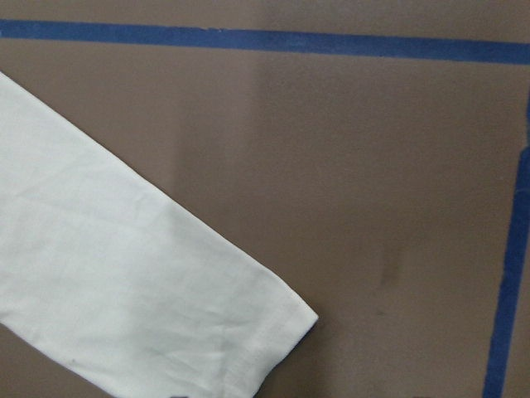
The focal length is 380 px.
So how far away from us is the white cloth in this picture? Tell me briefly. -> The camera is 22.2 cm from the white cloth.
